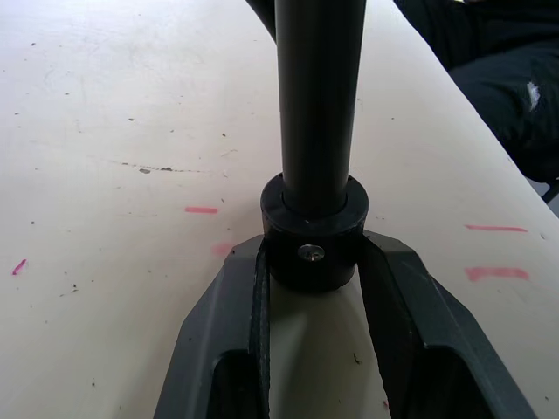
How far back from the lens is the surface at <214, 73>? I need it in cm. That's 18.9 centimetres.
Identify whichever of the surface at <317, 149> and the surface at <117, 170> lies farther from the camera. The surface at <117, 170>, it's more distant.
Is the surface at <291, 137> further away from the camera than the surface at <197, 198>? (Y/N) N
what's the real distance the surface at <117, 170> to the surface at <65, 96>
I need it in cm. About 6.8 centimetres.
